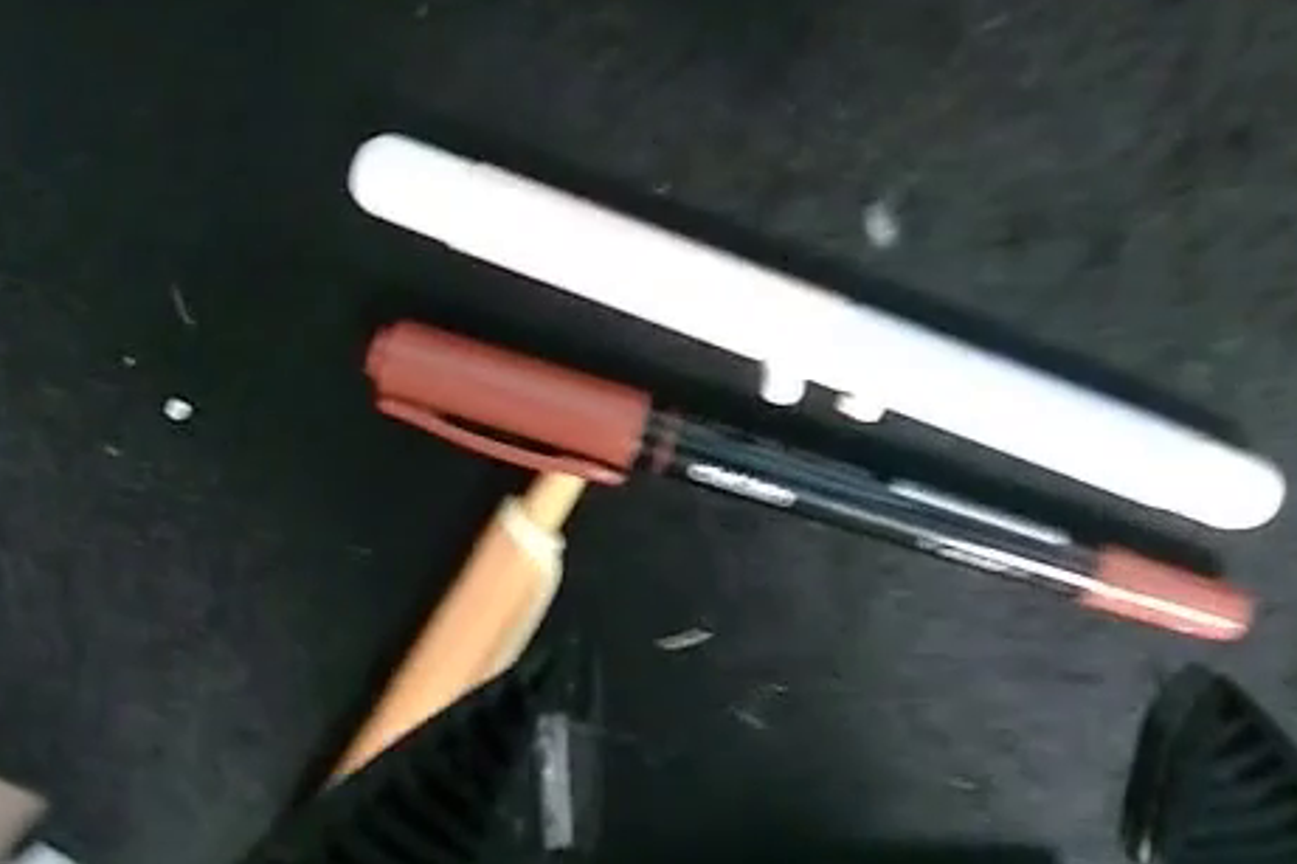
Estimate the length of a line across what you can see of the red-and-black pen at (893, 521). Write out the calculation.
True size ≈ 14.8 cm
Edges: (368, 363), (1246, 628)
Size in pixels = √((1246 - 368)² + (628 - 363)²) = 917 px
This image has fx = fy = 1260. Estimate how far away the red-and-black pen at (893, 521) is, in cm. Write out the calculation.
Distance from the camera = focal length × true size / size in pixels = 1260 × 14.8 / 917 = 20.3 cm
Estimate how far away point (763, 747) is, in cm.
22.6
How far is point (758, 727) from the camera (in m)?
0.224
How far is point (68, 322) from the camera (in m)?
0.196
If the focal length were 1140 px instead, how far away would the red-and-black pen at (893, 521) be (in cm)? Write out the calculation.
Distance from the camera = focal length × true size / size in pixels = 1140 × 14.8 / 917 = 18.4 cm
